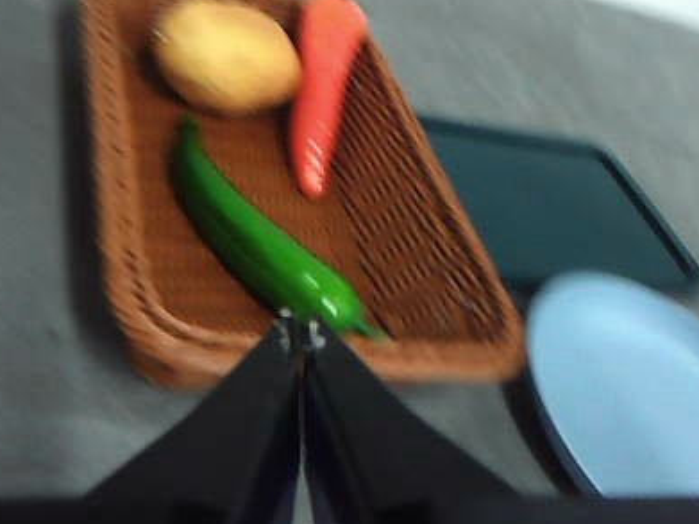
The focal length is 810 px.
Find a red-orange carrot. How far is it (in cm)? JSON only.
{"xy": [320, 86], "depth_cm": 47.5}
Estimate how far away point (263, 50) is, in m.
0.45
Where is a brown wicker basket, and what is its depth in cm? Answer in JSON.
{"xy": [129, 267], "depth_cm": 30.7}
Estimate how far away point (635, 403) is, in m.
0.47
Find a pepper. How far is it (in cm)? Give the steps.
Pixel: (258, 242)
Edge pixels: (233, 274), (281, 229)
Span in the image = √((281 − 233)² + (274 − 229)²) = 66 px
True span ≈ 3.2 cm
Distance from the camera = focal length × true span / span in the image = 810 × 3.2 / 66 = 39.3 cm
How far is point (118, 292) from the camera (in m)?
0.30
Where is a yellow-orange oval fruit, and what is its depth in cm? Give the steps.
Pixel: (226, 54)
Edge pixels: (153, 49), (299, 64)
Span in the image = √((299 − 153)² + (64 − 49)²) = 147 px
True span ≈ 8.4 cm
Distance from the camera = focal length × true span / span in the image = 810 × 8.4 / 147 = 46.3 cm
